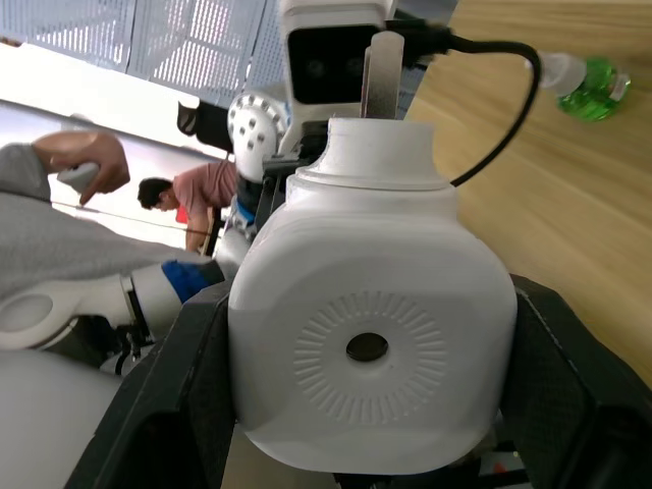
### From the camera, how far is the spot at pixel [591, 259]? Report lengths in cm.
28.6 centimetres

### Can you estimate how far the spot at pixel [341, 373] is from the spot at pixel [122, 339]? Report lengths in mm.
299 millimetres

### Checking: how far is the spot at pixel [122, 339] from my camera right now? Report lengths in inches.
12.6 inches

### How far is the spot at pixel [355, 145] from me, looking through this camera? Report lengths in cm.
7.3 centimetres

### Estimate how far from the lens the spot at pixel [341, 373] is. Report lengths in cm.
7.9 centimetres

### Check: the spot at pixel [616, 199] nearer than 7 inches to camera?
no

